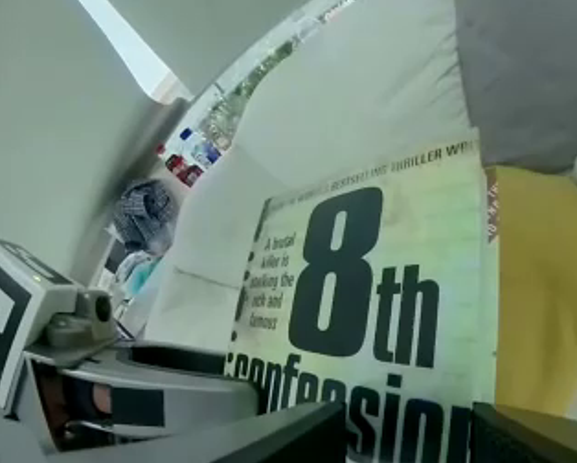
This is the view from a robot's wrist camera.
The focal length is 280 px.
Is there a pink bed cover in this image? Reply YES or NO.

NO

